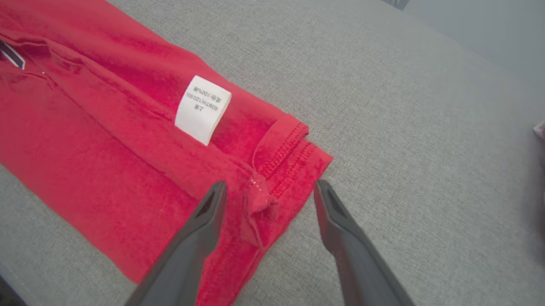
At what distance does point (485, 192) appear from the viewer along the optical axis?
167 mm

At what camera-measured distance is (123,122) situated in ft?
0.445

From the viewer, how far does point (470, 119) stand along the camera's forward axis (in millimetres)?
204

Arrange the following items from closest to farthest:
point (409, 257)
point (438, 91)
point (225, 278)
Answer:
point (225, 278) < point (409, 257) < point (438, 91)

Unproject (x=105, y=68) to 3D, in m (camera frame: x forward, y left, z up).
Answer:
(0.155, 0.118, 0.060)

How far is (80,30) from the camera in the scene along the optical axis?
16.8 cm

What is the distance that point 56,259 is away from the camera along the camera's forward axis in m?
0.114

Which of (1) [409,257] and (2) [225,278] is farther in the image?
(1) [409,257]

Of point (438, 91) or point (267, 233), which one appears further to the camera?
point (438, 91)

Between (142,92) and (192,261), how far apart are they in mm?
125

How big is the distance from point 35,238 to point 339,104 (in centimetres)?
22.3

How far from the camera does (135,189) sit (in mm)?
128

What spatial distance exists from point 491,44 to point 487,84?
36.9 centimetres

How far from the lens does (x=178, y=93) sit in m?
0.150

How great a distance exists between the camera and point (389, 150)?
6.70 inches

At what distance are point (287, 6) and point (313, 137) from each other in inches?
6.41

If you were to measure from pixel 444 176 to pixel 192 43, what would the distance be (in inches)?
8.96

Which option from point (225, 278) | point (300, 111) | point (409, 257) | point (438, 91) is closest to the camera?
point (225, 278)

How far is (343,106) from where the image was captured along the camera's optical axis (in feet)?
0.598

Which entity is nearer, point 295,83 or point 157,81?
point 157,81

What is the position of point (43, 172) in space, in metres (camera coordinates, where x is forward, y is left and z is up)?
(0.126, 0.139, -0.012)

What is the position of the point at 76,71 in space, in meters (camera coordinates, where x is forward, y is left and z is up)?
(0.150, 0.136, 0.057)

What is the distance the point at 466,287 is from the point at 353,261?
12.9 cm
